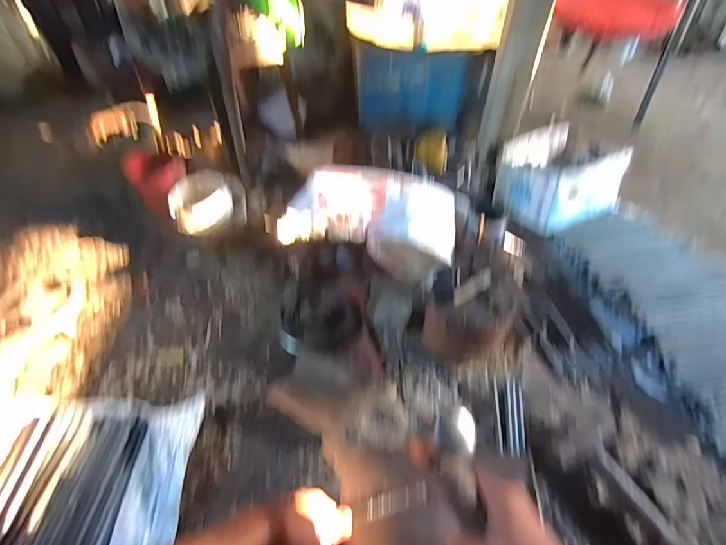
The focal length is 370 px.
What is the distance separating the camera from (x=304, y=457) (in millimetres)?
765

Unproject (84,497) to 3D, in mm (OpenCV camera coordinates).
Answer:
(-515, 417, 708)

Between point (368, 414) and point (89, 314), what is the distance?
0.782 metres

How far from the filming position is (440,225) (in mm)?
1024

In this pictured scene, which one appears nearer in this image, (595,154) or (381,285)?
(381,285)

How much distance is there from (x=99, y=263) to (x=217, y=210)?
0.375 metres

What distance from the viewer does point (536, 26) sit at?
3.186 feet

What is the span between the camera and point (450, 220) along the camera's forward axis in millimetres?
1040

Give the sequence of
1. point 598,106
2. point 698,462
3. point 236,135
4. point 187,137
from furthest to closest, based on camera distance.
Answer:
1. point 598,106
2. point 187,137
3. point 236,135
4. point 698,462

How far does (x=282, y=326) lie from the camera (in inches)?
38.12

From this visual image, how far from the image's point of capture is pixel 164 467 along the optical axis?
729 mm

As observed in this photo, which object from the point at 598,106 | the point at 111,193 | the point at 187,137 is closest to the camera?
the point at 111,193

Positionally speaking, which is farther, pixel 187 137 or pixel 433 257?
pixel 187 137

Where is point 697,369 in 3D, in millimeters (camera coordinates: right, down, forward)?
(716, 209, 791)

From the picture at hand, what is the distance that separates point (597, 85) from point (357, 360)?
2035mm

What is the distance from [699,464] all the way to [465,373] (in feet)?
1.550

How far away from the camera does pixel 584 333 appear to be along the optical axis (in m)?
0.933

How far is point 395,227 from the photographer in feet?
3.100

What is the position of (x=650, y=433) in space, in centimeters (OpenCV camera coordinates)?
(60.2, 33.7, 77.7)

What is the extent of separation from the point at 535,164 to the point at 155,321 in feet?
4.184

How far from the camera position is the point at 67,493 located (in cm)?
70.8

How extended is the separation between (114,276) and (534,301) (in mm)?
1182

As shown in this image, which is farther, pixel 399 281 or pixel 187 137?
pixel 187 137
